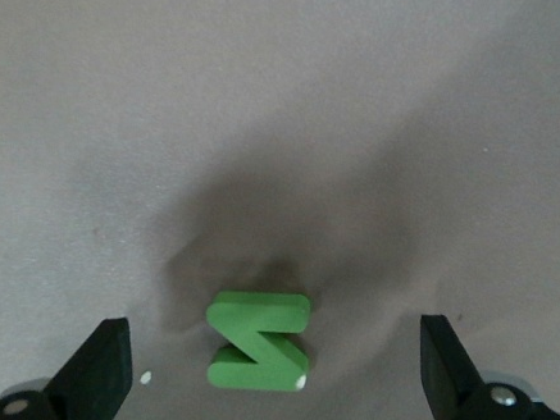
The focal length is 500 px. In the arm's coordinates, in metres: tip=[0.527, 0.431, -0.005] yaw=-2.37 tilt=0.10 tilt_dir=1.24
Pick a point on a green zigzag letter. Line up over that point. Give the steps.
Green zigzag letter: pixel (259, 342)
Where the gripper would land: (275, 325)
Offset right in the image ≈ -0.004 m
Offset up in the image ≈ -0.001 m
Image right, in the arm's axes = (cos(yaw), sin(yaw)) = (cos(-2.37), sin(-2.37)) = (-0.717, -0.697)
Image up, in the arm's axes = (-sin(yaw), cos(yaw)) = (0.697, -0.717)
Move = offset right × image right + offset up × image up = -0.004 × (-0.717, -0.697) + (-0.001) × (0.697, -0.717) = (0.002, 0.004) m
New position = tip + move = (0.527, 0.431) + (0.002, 0.004) = (0.529, 0.435) m
Length of the move = √(0.002² + 0.004²) = 0.004 m
Already lined up (within 0.02 m)? 0.004 < 0.02, so yes
